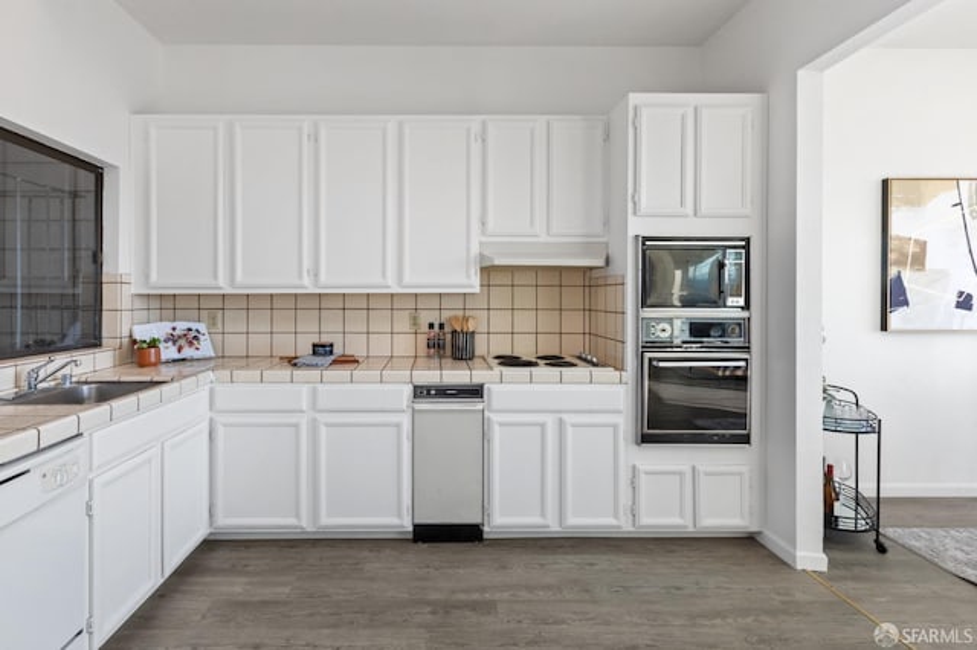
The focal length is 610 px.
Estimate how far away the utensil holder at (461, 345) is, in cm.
359.8
